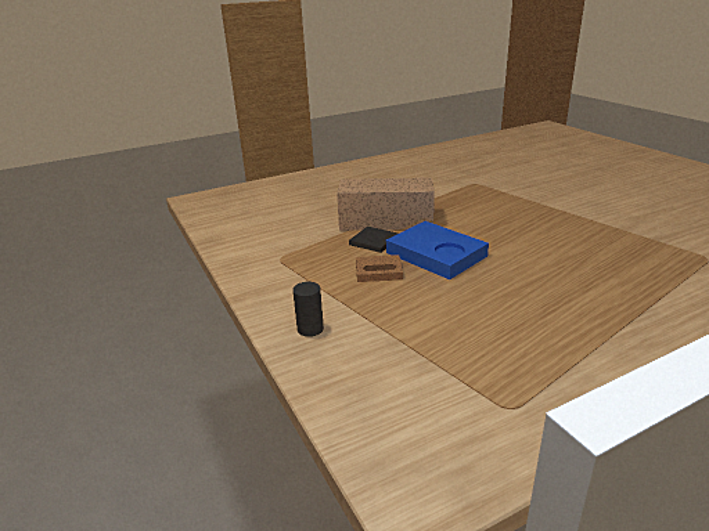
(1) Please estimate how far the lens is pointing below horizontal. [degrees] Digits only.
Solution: 29
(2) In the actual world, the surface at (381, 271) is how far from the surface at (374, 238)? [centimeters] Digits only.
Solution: 11.5
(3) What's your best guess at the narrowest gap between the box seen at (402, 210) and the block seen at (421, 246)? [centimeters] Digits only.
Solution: 1.3
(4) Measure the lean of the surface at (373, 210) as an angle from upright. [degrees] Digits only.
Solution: 0
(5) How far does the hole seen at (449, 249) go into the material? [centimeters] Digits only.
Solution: 0.6
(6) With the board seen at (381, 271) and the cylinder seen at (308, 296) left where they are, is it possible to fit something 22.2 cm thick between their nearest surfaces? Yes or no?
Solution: No.
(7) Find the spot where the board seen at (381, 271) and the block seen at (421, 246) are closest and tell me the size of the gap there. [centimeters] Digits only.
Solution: 0.8
